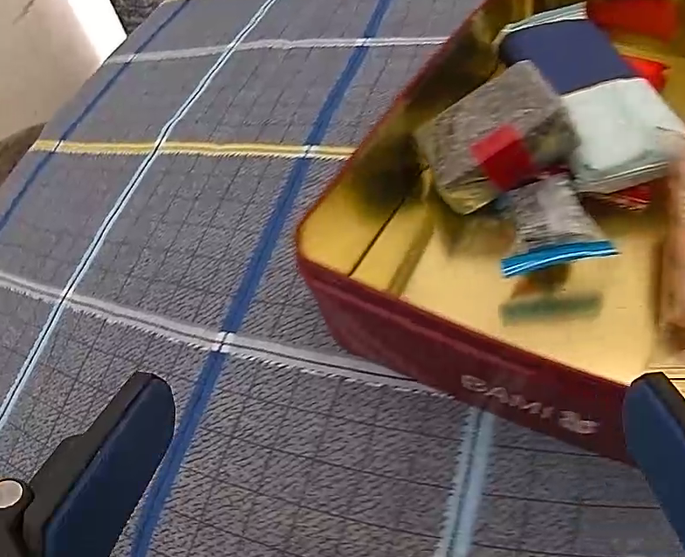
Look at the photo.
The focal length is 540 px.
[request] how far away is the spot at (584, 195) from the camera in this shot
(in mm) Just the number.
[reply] 209
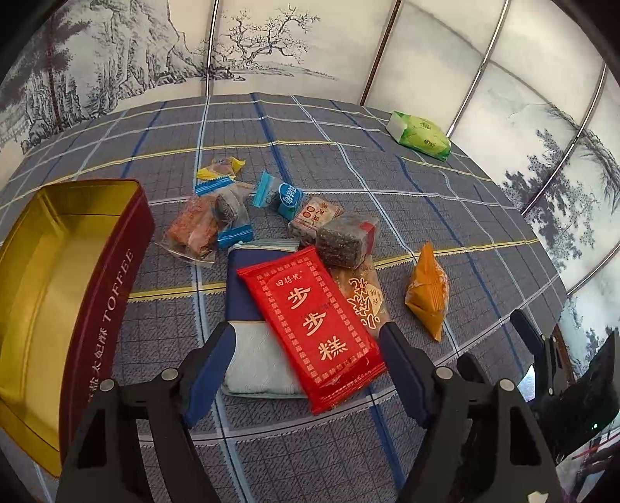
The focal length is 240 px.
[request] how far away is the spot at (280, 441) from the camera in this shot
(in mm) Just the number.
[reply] 119
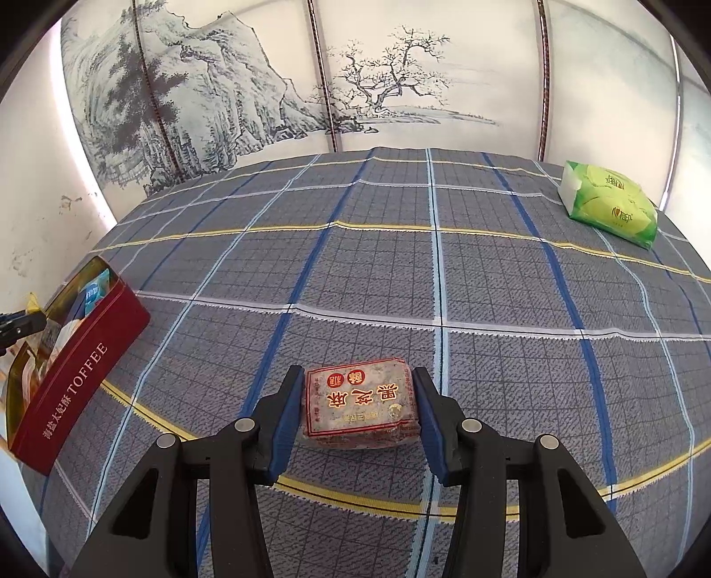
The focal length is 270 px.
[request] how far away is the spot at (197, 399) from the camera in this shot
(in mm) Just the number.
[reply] 143
